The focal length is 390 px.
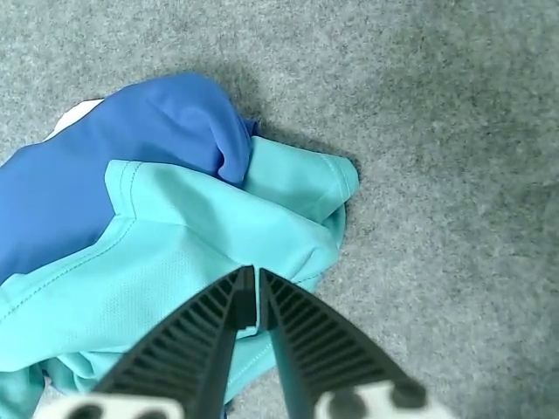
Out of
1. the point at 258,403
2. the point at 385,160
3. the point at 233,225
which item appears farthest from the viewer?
the point at 258,403

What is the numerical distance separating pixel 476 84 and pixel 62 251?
27.1cm

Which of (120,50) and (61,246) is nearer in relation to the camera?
(61,246)

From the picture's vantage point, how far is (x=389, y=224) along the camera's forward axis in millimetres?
254

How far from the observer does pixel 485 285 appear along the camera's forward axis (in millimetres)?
244

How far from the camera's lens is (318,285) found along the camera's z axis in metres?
0.267

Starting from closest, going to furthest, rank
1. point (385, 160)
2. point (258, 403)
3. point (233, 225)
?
point (233, 225) → point (385, 160) → point (258, 403)

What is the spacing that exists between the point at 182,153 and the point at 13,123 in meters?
0.175

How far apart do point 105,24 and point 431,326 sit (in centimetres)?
31.0

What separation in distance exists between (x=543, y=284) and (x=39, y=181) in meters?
0.313

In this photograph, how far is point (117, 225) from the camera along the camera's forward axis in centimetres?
22.4

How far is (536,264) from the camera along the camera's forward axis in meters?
0.237

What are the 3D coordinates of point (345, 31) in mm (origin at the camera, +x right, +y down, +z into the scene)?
(43, -114, 252)

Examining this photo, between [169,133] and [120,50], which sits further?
[120,50]

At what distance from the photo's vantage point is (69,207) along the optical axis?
0.793 feet

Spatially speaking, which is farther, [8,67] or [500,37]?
[8,67]

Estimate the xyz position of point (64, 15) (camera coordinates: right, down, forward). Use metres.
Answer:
(-0.161, -0.147, 0.297)

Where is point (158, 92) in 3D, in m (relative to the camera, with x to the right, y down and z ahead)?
(-0.071, -0.070, 0.236)

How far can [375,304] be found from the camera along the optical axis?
259 mm

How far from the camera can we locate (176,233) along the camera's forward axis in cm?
20.8

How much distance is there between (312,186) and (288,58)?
0.090 m

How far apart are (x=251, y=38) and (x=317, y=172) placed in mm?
106

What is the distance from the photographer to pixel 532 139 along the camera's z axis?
0.233 m
